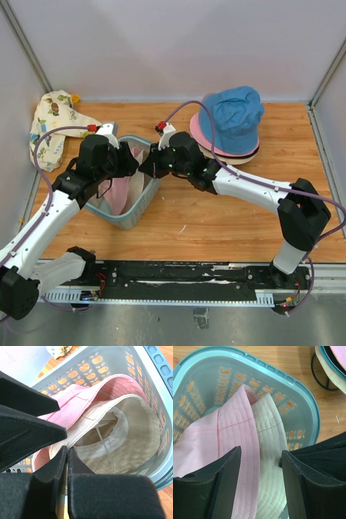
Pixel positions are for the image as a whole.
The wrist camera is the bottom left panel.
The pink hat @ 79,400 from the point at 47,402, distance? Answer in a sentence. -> The segment joining the pink hat @ 79,400 and the point at 47,402 has a length of 3.8 centimeters.
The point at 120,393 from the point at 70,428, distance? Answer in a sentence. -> The segment joining the point at 120,393 and the point at 70,428 has a length of 8.2 centimeters.
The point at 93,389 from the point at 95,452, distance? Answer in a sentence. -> The segment joining the point at 93,389 and the point at 95,452 has a length of 17.5 centimeters.
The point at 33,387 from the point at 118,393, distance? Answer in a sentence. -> The segment joining the point at 33,387 and the point at 118,393 has a length of 14.4 centimeters.
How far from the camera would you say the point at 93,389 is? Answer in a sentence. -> The distance between the lens and the point at 93,389 is 15.7 centimeters.
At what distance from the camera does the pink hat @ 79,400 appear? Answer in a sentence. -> The distance from the camera to the pink hat @ 79,400 is 16.7 centimeters.
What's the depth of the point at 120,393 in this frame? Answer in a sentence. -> The range from the camera to the point at 120,393 is 18.4 centimeters.
